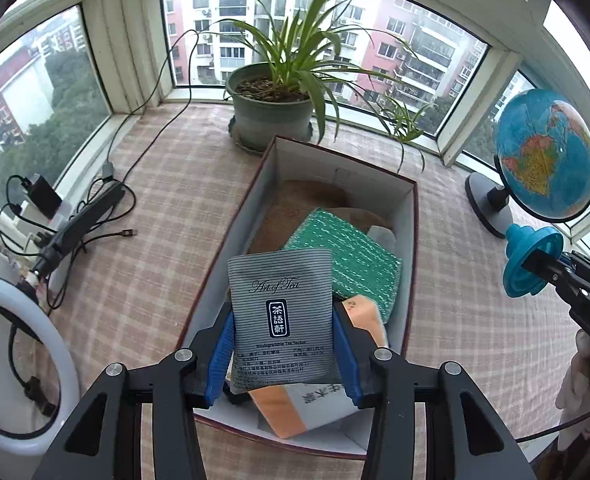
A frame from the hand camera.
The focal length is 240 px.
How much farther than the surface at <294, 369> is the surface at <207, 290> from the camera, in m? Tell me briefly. By about 0.095 meters.
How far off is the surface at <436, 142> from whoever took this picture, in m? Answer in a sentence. The depth is 0.469 meters.
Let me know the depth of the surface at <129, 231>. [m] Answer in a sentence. It's 0.290 meters away.
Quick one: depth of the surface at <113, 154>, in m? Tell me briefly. Estimated at 0.358 meters.
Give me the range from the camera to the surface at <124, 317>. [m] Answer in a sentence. The surface at <124, 317> sits about 0.244 meters away.
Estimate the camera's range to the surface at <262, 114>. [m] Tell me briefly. Maybe 0.306 meters.
